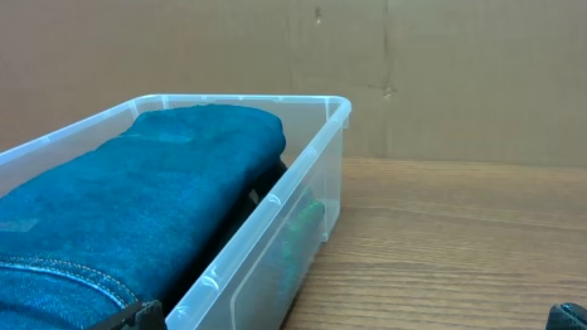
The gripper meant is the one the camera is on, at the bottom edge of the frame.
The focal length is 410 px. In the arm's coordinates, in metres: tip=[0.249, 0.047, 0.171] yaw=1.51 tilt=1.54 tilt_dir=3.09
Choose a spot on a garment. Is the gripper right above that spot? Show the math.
Garment: pixel (82, 246)
Going straight down, the gripper lands: below the picture
Gap right in the picture ≈ -0.164 m
Gap up in the picture ≈ 0.123 m
Picture right, in the arm's axes = (cos(yaw), sin(yaw)) = (cos(1.51), sin(1.51)) = (0.061, 0.998)
Picture up, in the arm's axes = (-sin(yaw), cos(yaw)) = (-0.998, 0.061)
Move = gap right · picture right + gap up · picture up = -0.164 · (0.061, 0.998) + 0.123 · (-0.998, 0.061) = (-0.133, -0.156) m
Goal = tip + move = (0.249, 0.047) + (-0.133, -0.156) = (0.116, -0.109) m
Distance to move = √((-0.133)² + (-0.156)²) = 0.205 m
Lined up (within 0.02 m)? 0.205 ≥ 0.02, so no
